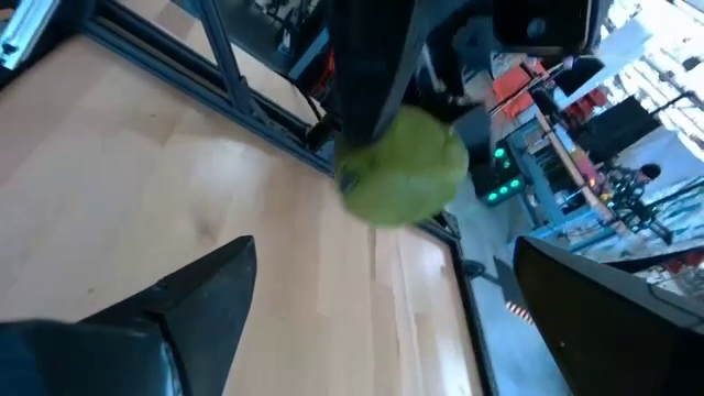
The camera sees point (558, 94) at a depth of 419.1 cm.
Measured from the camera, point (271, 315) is 40.2 cm away.
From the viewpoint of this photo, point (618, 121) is 387.8 cm away.
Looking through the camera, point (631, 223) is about 376.5 cm away.
